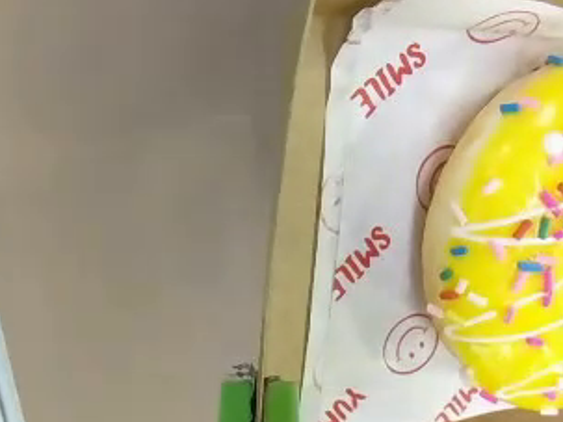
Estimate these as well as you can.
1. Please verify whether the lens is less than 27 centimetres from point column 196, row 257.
no
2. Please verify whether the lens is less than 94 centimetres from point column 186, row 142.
yes
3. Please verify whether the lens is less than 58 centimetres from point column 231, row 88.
yes
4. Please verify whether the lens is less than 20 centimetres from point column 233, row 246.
no
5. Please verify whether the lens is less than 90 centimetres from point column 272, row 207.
yes
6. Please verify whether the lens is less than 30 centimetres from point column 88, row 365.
no
